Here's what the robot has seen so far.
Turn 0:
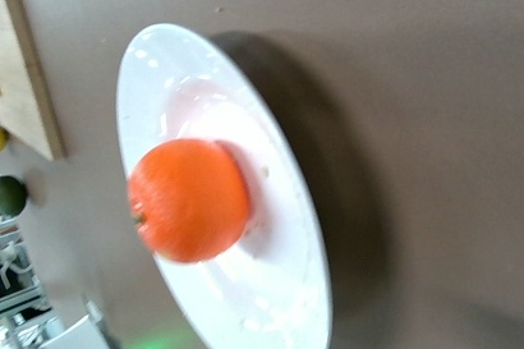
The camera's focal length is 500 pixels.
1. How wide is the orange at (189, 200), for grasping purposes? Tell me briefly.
Just about 2.4 inches.
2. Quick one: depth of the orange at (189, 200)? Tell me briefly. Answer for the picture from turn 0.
Estimated at 10.1 inches.
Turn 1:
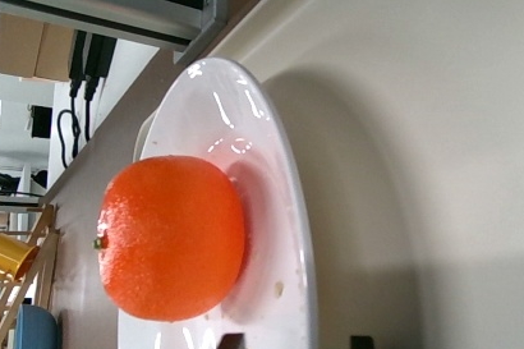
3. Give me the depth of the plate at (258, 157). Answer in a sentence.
That's 8.4 inches.
